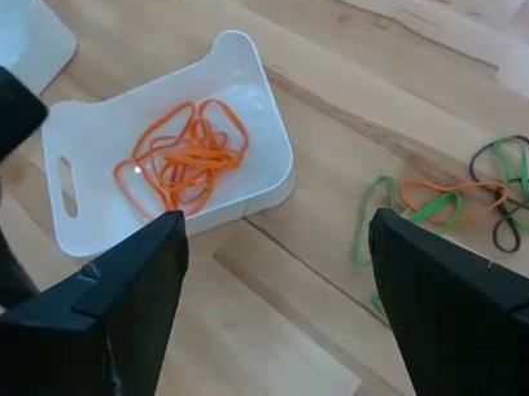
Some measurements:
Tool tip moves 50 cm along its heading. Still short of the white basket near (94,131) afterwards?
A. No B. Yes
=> A
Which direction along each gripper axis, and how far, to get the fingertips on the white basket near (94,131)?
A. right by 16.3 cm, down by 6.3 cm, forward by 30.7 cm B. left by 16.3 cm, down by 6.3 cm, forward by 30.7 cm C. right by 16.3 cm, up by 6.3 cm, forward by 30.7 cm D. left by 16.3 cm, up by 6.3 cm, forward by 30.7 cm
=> B
